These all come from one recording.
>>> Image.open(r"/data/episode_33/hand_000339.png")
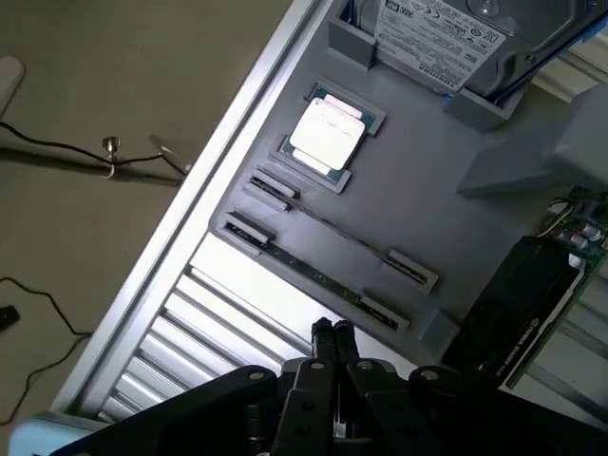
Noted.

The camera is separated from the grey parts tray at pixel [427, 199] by 26 cm.
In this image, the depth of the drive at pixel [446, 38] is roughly 19 cm.
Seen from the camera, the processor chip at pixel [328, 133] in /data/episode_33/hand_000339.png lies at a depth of 26 cm.
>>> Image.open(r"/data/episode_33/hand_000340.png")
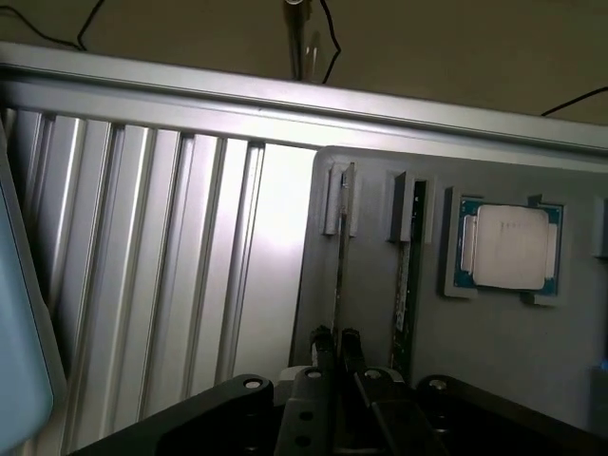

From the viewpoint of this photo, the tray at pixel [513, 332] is 20 cm away.
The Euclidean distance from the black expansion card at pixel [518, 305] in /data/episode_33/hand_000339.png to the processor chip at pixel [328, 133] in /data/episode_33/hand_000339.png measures 16 cm.
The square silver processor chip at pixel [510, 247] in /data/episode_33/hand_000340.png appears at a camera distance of 19 cm.
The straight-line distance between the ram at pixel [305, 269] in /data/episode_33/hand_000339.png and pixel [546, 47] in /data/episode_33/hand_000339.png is 18 cm.
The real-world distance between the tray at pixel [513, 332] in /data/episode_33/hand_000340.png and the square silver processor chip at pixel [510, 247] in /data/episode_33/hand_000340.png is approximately 5 cm.
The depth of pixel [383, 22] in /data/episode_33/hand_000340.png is 108 cm.
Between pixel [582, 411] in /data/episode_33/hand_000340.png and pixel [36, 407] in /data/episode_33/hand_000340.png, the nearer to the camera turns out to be pixel [36, 407] in /data/episode_33/hand_000340.png.
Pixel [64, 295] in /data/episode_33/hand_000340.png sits 21 cm from the camera.
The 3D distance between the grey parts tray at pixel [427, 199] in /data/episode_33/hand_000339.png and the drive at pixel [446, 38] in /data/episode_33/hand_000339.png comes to 11 cm.
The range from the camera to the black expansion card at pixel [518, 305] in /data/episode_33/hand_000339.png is 20 cm.
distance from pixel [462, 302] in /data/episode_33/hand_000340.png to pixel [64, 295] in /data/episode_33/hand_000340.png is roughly 22 cm
